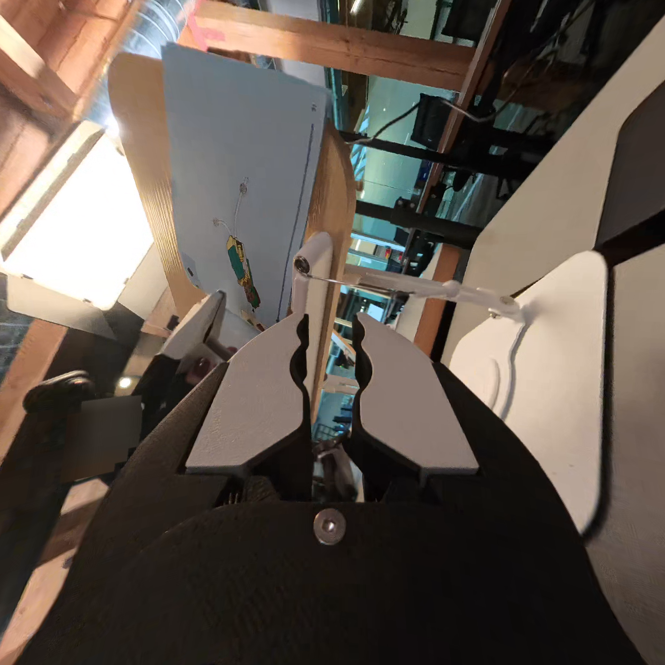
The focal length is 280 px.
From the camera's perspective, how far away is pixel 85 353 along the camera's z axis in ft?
6.26

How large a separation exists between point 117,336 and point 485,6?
128.03 inches

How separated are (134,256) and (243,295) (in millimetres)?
517

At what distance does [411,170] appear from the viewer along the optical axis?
463.5 cm

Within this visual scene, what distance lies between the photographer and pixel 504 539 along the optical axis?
5.1 cm

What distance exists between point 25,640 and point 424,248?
5.85 metres

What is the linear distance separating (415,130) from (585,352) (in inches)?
131.65

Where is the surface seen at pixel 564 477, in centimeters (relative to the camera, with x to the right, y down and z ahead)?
(11.3, 7.1, 13.6)

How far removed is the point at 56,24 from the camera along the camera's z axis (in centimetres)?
187.1

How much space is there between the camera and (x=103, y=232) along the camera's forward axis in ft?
1.67

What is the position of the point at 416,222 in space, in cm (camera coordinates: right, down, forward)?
(14.0, -18.4, 46.7)

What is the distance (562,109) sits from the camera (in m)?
1.94

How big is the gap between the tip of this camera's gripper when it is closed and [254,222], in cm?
9.4

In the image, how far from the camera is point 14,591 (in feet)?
5.90

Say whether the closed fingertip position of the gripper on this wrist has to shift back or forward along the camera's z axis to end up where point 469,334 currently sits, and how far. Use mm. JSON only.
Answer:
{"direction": "forward", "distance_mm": 181}

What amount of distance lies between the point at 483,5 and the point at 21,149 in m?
3.22

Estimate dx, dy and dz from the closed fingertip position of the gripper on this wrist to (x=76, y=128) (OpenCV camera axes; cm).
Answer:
(-39.4, -30.4, 28.6)

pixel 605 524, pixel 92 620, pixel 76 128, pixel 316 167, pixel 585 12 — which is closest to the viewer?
pixel 92 620

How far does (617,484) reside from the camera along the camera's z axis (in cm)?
11.4

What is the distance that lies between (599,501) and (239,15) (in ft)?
10.79

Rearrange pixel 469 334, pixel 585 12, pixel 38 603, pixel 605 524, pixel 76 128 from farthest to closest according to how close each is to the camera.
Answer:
pixel 38 603
pixel 585 12
pixel 76 128
pixel 469 334
pixel 605 524

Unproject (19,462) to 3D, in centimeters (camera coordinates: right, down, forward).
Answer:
(-206.9, 86.0, 184.5)

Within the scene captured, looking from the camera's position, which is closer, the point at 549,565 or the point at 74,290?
the point at 549,565

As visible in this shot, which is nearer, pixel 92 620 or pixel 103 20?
pixel 92 620

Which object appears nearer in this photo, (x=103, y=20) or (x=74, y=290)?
(x=74, y=290)

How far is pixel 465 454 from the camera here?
0.07 meters

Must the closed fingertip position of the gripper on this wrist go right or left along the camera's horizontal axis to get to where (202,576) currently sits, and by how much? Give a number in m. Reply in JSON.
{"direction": "left", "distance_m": 0.020}
